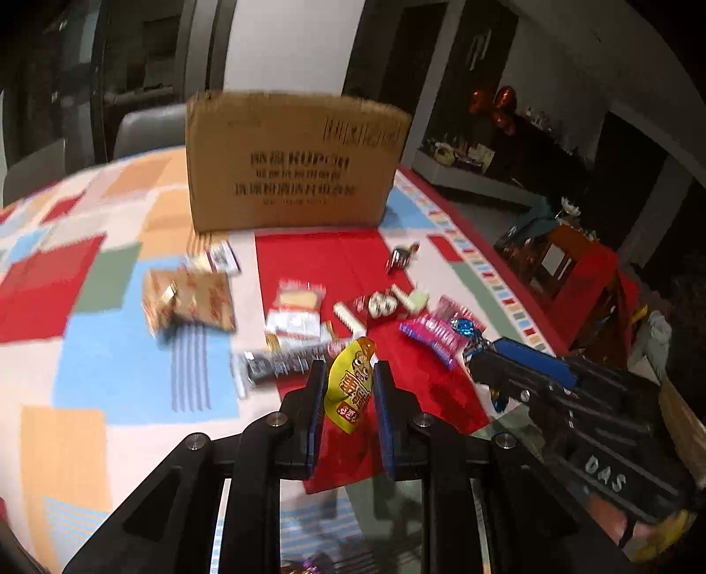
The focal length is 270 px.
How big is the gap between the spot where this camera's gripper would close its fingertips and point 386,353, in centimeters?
9.9

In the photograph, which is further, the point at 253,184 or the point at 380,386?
the point at 253,184

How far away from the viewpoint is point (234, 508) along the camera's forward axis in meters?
0.043

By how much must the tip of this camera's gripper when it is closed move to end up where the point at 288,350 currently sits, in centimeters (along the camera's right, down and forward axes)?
(-4.6, 0.3, 6.6)

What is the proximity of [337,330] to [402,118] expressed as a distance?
229mm

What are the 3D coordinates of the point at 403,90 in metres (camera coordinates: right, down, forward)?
(0.592, -2.297, 2.280)

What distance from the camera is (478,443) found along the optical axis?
0.068 m

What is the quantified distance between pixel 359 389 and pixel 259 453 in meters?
0.061

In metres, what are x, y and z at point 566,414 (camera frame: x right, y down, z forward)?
(0.084, 0.045, 0.074)

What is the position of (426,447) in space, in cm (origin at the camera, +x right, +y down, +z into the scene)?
(2.3, 4.4, 7.0)

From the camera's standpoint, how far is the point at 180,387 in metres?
0.163

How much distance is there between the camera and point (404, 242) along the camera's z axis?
34.4 cm

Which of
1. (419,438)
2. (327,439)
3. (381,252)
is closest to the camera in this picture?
(419,438)

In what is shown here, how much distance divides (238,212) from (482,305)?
29.9 centimetres

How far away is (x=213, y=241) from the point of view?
274 millimetres

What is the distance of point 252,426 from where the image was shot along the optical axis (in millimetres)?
75

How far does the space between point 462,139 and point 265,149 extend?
2724mm

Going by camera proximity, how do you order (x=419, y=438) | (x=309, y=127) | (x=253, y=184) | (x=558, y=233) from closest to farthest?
1. (x=419, y=438)
2. (x=309, y=127)
3. (x=253, y=184)
4. (x=558, y=233)

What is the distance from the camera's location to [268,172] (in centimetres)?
24.7

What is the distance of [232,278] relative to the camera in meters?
0.244

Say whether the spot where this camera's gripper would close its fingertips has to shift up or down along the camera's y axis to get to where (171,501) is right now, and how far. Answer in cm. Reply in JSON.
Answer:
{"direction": "down", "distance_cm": 1.7}

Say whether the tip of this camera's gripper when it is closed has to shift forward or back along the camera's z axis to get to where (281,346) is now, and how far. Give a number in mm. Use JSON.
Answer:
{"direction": "forward", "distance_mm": 70}

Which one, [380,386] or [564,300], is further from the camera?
[564,300]

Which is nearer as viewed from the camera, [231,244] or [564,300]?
[231,244]

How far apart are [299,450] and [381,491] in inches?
4.59

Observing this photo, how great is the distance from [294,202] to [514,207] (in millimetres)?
3442

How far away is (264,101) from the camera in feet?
0.618
